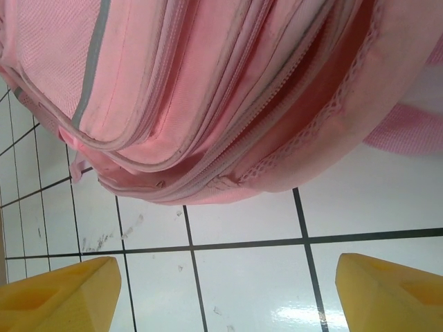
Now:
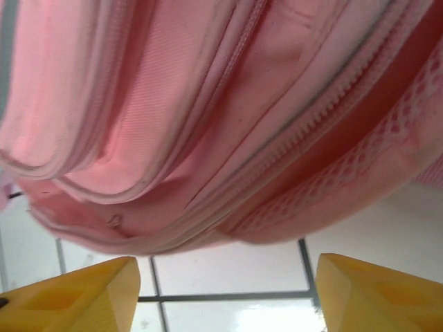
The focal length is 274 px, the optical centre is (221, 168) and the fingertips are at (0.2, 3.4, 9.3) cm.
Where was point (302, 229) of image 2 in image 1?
[281, 174]
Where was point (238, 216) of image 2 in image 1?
[243, 168]
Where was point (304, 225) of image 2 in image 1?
[282, 172]
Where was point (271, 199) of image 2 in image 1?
[266, 156]
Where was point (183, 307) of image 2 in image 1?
[209, 253]
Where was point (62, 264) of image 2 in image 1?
[120, 225]
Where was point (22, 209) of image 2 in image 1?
[93, 180]
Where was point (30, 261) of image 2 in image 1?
[97, 222]
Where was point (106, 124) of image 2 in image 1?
[158, 110]
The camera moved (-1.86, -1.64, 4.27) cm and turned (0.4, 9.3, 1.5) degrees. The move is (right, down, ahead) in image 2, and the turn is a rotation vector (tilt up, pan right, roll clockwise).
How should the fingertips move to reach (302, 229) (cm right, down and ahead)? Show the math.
In image 1: (281, 174)
Lens distortion: small
Without the rotation = (281, 174) rotated by (-0.4, -9.3, -1.5) degrees = (236, 175)
Parallax in x = 236 - 302 = -66 px
Pixels from centre = 236 - 221 = 15 px
Depth = (focal length · move right - pixels from centre · move ahead) / parallax = (274 · (-1.86) - 15 · 4.27) / (-66) = (-509.64 - 64.05) / (-66) = -573.69 / (-66) = 8.7 cm
Right of the camera = (x - centre x) · depth / focal length = (302 - 221) · 8.7 / 274 = 2.6 cm
Down from the camera = (y - centre y) · depth / focal length = (229 - 168) · 8.7 / 274 = 1.9 cm
Offset = (right, down, depth) - fingertips = (2.6, 1.9, 8.7) - (0.2, 3.4, 9.3) = (2.4, -1.5, -0.6) cm
Between the fingers? maybe
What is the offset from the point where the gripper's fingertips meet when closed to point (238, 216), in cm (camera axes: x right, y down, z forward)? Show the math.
In image 1: (243, 168)
Lens distortion: small
Without the rotation = (243, 168) rotated by (-0.4, -9.3, -1.5) degrees = (198, 170)
Parallax in y = 170 - 216 = -46 px
Pixels from centre = 170 - 168 = 2 px
Depth = (focal length · move down - pixels from centre · move ahead) / parallax = (274 · (-1.64) - 2 · 4.27) / (-46) = (-449.36 - 8.54) / (-46) = -457.9 / (-46) = 10.0 cm
Right of the camera = (x - centre x) · depth / focal length = (238 - 221) · 10.0 / 274 = 0.6 cm
Down from the camera = (y - centre y) · depth / focal length = (216 - 168) · 10.0 / 274 = 1.8 cm
Offset = (right, down, depth) - fingertips = (0.6, 1.8, 10.0) - (0.2, 3.4, 9.3) = (0.4, -1.6, 0.7) cm
Between the fingers? maybe
